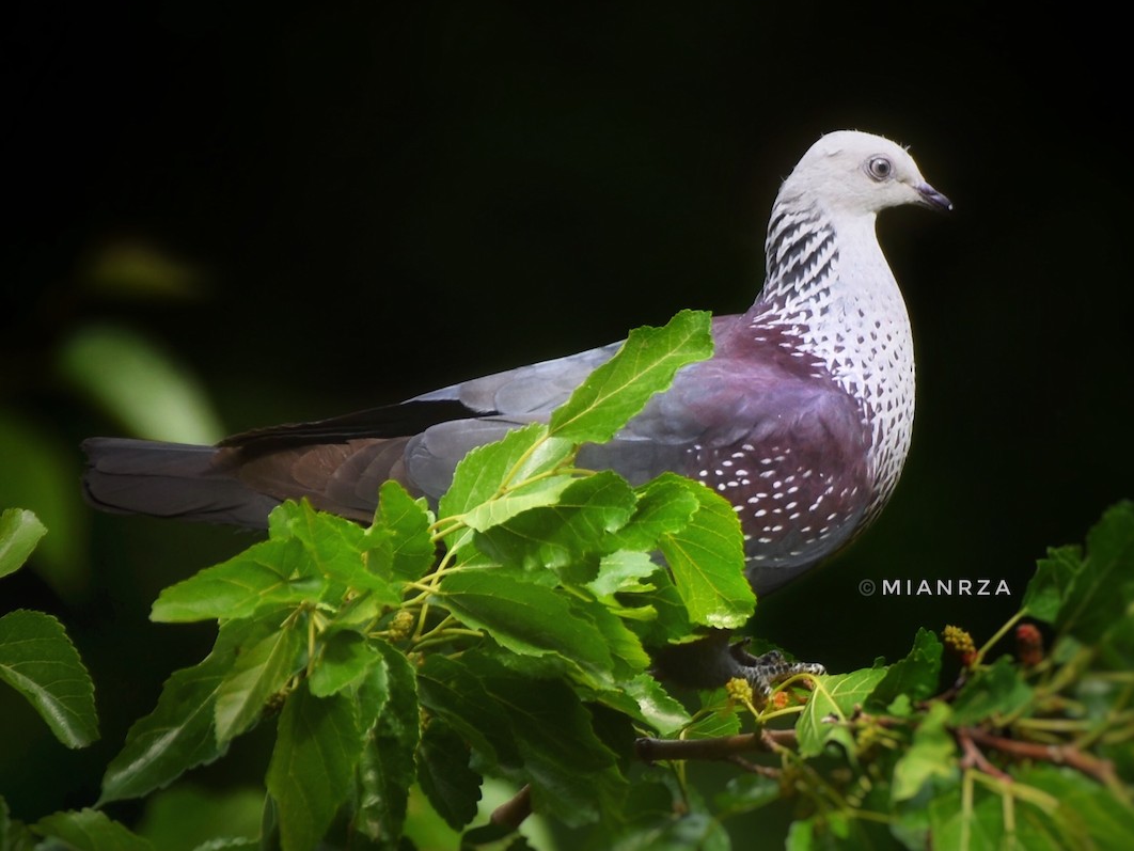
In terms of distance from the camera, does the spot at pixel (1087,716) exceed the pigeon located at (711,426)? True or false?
False
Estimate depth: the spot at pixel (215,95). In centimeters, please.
Approx. 81.0 centimeters
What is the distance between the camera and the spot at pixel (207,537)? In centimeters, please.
Approx. 81.3 centimeters
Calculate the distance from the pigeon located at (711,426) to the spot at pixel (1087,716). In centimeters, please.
Approx. 28.1 centimeters
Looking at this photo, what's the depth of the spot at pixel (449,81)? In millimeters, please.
Approx. 792 millimeters
